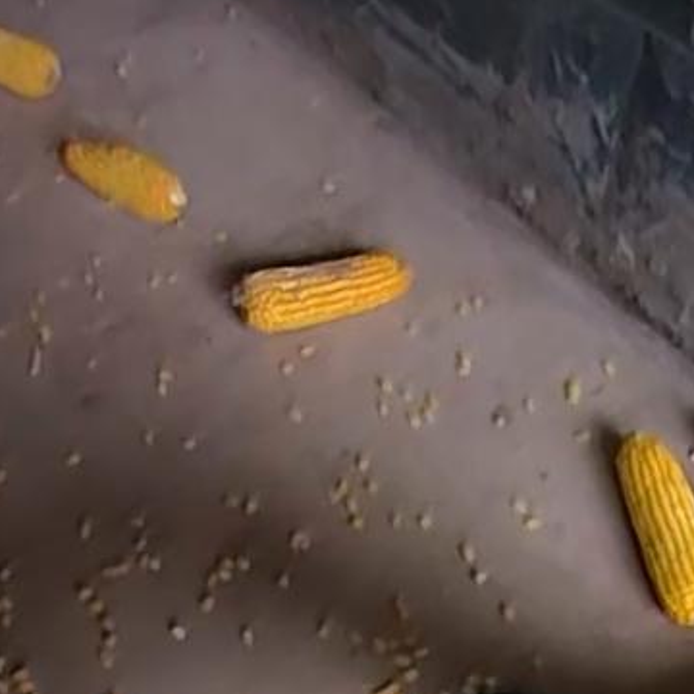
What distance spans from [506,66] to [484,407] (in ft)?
1.038

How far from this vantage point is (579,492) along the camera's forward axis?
1066 millimetres

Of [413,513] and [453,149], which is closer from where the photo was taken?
[413,513]

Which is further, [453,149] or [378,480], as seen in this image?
[453,149]

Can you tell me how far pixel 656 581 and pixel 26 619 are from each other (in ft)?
1.682

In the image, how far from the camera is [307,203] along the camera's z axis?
1.295 m

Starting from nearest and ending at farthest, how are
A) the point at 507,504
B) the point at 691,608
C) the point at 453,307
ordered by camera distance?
the point at 691,608, the point at 507,504, the point at 453,307

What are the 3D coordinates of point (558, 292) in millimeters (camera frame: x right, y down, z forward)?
(210, -53, 1212)

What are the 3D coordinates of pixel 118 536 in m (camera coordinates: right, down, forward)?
(-0.196, 0.163, 1.017)

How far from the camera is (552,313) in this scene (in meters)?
1.200

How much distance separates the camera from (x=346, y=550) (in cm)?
102.5

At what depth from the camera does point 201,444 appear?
1.094 meters

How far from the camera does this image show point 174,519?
40.87 inches

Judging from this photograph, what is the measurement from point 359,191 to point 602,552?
19.71 inches

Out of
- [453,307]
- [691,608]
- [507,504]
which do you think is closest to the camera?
[691,608]

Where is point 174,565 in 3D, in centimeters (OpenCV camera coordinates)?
(-14.7, 18.6, 100.7)

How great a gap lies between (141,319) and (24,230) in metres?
0.173

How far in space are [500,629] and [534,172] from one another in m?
0.464

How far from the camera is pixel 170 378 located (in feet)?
3.761

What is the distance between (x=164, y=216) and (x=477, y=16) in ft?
1.217

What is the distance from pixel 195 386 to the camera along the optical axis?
1.139m

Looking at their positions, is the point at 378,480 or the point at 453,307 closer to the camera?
the point at 378,480

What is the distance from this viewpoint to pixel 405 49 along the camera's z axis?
1.288 meters
